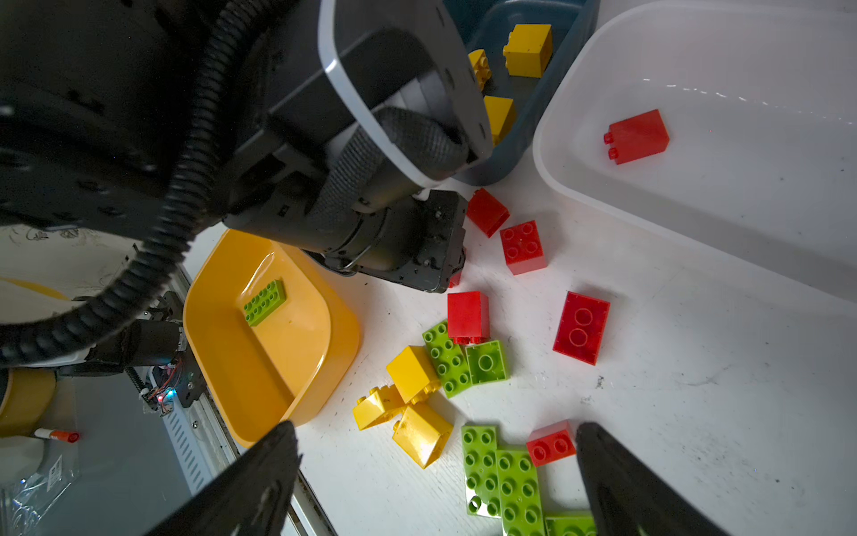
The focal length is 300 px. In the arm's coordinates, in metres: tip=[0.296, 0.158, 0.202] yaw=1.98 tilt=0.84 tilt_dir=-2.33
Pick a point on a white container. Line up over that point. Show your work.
White container: at (745, 75)
Going straight down, the gripper lands at: (517, 390)
Gap right in the picture ≈ 0.200 m
Gap up in the picture ≈ 0.234 m
Picture right, in the arm's axes = (cos(yaw), sin(yaw)) = (cos(1.98), sin(1.98)) = (-0.398, 0.917)
Picture up, in the arm's axes = (-sin(yaw), cos(yaw)) = (-0.917, -0.398)
Move = gap right × picture right + gap up × picture up = 0.200 × (-0.398, 0.917) + 0.234 × (-0.917, -0.398) = (-0.294, 0.090) m
Goal = tip + move = (0.296, 0.158) + (-0.294, 0.090) = (0.002, 0.248) m
Length of the move = √((-0.294)² + 0.090²) = 0.307 m
Lined up before the move (within 0.02 m)? 0.307 ≥ 0.02, so no
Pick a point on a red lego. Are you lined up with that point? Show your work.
Red lego: at (638, 138)
Going straight down, the gripper lands at: (517, 390)
Gap right in the picture ≈ 0.121 m
Gap up in the picture ≈ 0.201 m
Picture right, in the arm's axes = (cos(yaw), sin(yaw)) = (cos(1.98), sin(1.98)) = (-0.398, 0.917)
Picture up, in the arm's axes = (-sin(yaw), cos(yaw)) = (-0.917, -0.398)
Move = gap right × picture right + gap up × picture up = 0.121 × (-0.398, 0.917) + 0.201 × (-0.917, -0.398) = (-0.232, 0.031) m
Goal = tip + move = (0.296, 0.158) + (-0.232, 0.031) = (0.064, 0.189) m
Length of the move = √((-0.232)² + 0.031²) = 0.234 m
Lined up (within 0.02 m)? 0.234 ≥ 0.02, so no
